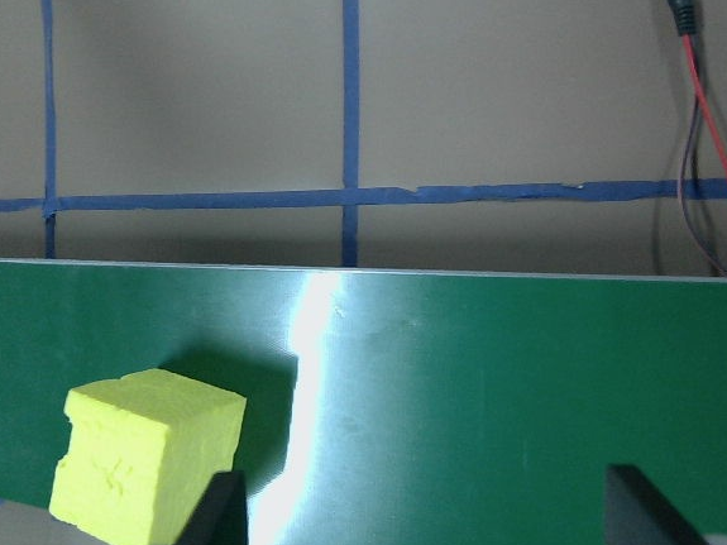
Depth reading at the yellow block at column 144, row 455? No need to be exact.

25 centimeters.

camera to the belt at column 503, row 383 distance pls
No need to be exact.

25 centimeters.

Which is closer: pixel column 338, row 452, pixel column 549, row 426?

Pixel column 549, row 426.

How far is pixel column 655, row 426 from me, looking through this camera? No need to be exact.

23 centimeters.

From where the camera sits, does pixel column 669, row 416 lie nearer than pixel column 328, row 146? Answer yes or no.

Yes.

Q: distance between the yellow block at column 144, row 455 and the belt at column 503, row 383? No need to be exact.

16 centimeters.

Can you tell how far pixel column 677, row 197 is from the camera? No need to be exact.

29 centimeters.

